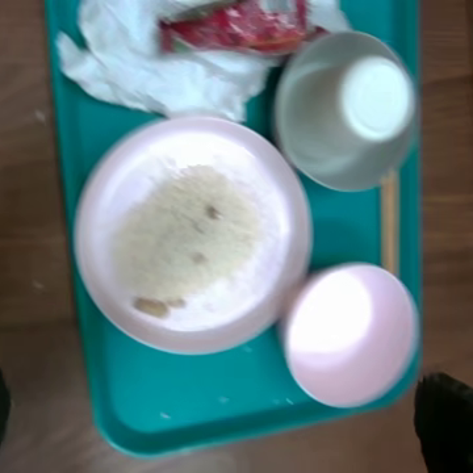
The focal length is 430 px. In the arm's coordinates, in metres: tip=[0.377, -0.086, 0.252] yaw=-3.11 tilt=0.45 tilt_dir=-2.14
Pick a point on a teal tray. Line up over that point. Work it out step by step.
Teal tray: pixel (176, 402)
Going straight down, the gripper lands at: (130, 251)
Error right in the image ≈ 0.039 m
Error up in the image ≈ -0.133 m
Image right, in the arm's axes = (cos(yaw), sin(yaw)) = (cos(-3.11), sin(-3.11)) = (-1.000, -0.032)
Image up, in the arm's axes = (-sin(yaw), cos(yaw)) = (0.032, -1.000)
Move = error right * image right + error up * image up = 0.039 * (-1.000, -0.032) + (-0.133) * (0.032, -1.000) = (-0.043, 0.132) m
Goal = tip + move = (0.377, -0.086) + (-0.043, 0.132) = (0.334, 0.046) m
Length of the move = sqrt((-0.043)^2 + 0.132^2) = 0.139 m
Lined up before moving (within 0.02 m)? 0.139 >= 0.02, so no
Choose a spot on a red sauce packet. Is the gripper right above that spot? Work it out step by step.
Red sauce packet: pixel (260, 26)
Going straight down, the gripper lands at: (130, 251)
Error right in the image ≈ 0.091 m
Error up in the image ≈ 0.166 m
Image right, in the arm's axes = (cos(yaw), sin(yaw)) = (cos(-3.11), sin(-3.11)) = (-1.000, -0.032)
Image up, in the arm's axes = (-sin(yaw), cos(yaw)) = (0.032, -1.000)
Move = error right * image right + error up * image up = 0.091 * (-1.000, -0.032) + 0.166 * (0.032, -1.000) = (-0.086, -0.169) m
Goal = tip + move = (0.377, -0.086) + (-0.086, -0.169) = (0.291, -0.255) m
Length of the move = sqrt((-0.086)^2 + (-0.169)^2) = 0.190 m
Lined up (within 0.02 m)? 0.190 >= 0.02, so no
